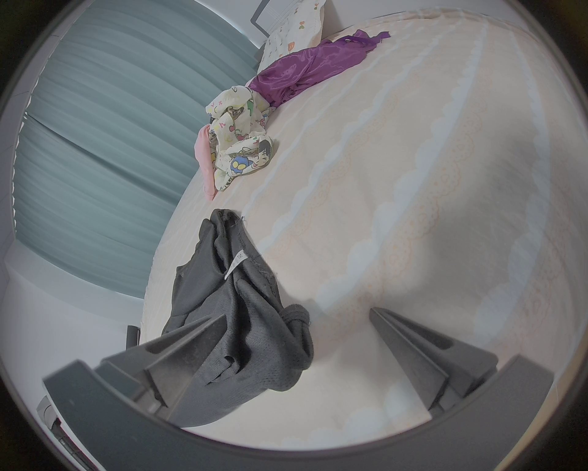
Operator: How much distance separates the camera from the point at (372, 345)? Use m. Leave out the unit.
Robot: 0.064
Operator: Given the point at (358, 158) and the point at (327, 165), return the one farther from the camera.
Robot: point at (327, 165)
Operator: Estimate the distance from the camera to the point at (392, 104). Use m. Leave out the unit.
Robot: 0.109
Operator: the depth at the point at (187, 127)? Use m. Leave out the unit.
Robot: 1.035
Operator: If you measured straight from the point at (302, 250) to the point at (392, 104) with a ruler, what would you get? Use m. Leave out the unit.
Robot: 0.163
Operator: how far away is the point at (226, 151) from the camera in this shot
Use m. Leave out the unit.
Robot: 0.254
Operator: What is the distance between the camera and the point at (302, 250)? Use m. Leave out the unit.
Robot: 0.118
